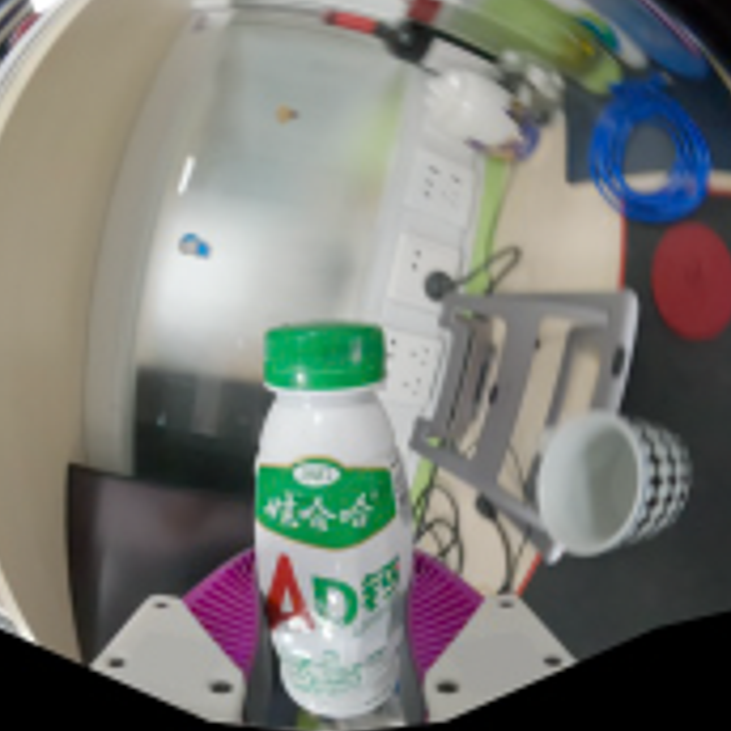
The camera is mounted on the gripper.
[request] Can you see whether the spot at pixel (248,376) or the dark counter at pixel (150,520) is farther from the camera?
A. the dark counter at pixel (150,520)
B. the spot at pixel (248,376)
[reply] B. the spot at pixel (248,376)
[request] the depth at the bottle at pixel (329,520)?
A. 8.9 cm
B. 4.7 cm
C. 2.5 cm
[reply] A. 8.9 cm
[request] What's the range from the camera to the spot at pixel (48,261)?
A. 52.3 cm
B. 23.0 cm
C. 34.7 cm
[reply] B. 23.0 cm
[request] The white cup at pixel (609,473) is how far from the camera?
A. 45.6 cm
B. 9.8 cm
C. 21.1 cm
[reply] C. 21.1 cm
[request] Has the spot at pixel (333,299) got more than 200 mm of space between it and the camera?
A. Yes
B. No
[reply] A. Yes
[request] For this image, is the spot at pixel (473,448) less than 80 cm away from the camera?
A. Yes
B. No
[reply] A. Yes
